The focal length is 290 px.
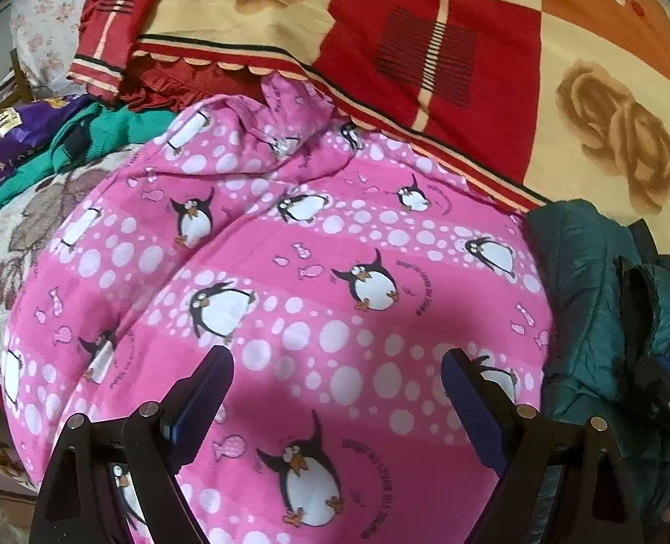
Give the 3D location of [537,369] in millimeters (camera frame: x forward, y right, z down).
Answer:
(157, 141, 67)

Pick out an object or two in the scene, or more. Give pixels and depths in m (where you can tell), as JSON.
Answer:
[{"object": "green jacket", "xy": [589, 300]}, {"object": "red blanket", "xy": [482, 66], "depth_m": 0.244}, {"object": "pink penguin cloth", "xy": [294, 275], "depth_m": 0.219}]

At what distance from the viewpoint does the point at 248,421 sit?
139mm

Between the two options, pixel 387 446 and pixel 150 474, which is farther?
pixel 387 446

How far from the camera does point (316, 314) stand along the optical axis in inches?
7.64

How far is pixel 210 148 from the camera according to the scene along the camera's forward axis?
8.87 inches

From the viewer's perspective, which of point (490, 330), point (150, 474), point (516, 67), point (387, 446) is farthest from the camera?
point (516, 67)

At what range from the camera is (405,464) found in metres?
0.119

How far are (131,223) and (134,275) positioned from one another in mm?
44

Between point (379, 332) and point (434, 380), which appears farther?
point (379, 332)

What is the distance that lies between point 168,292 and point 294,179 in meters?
0.170

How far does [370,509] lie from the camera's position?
0.340 feet

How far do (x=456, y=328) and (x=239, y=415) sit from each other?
0.145 meters

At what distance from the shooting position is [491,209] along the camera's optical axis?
28.8 centimetres

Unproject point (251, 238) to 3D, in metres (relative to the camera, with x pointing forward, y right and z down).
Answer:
(0.251, -0.075, -0.031)

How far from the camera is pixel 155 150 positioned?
20.7 cm

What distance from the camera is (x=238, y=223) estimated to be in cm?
26.0

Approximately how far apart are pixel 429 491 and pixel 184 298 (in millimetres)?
209
